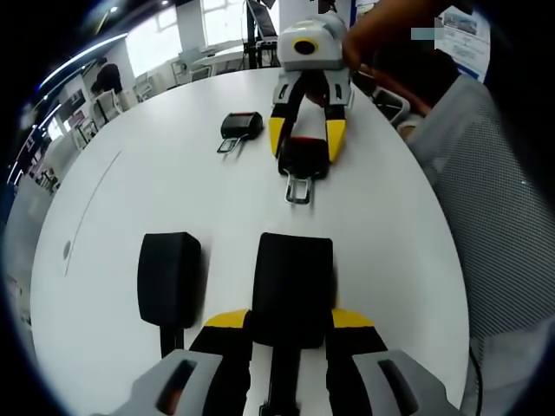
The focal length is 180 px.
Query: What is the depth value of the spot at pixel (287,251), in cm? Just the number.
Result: 10.9
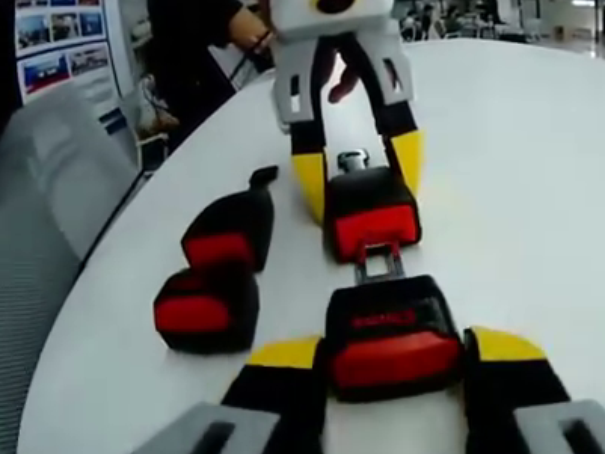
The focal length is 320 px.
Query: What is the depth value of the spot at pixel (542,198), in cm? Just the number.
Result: 17.0
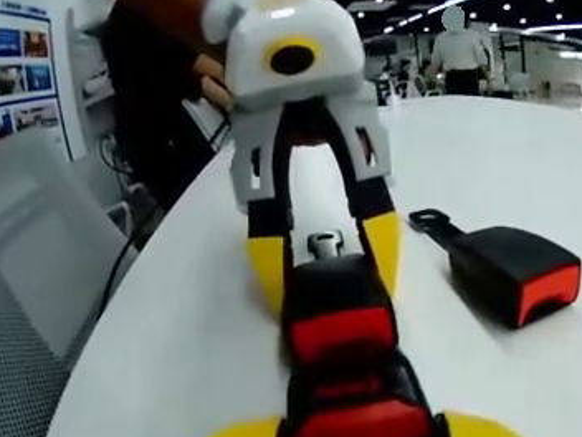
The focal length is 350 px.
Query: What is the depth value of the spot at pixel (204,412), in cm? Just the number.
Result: 14.2
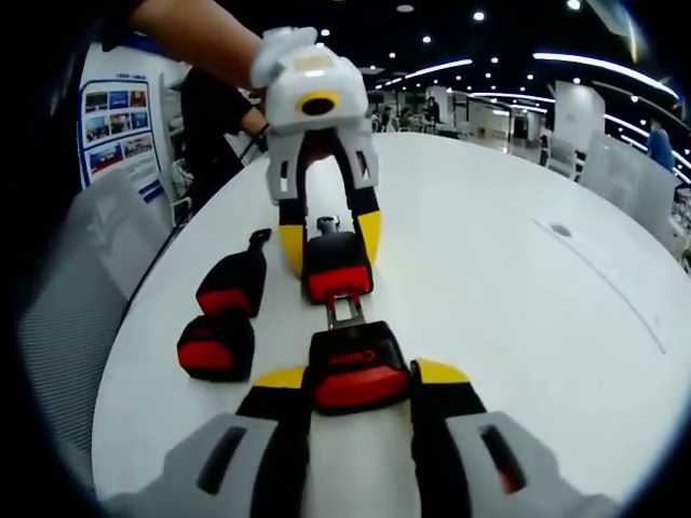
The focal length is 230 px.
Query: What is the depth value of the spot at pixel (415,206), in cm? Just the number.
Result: 30.9
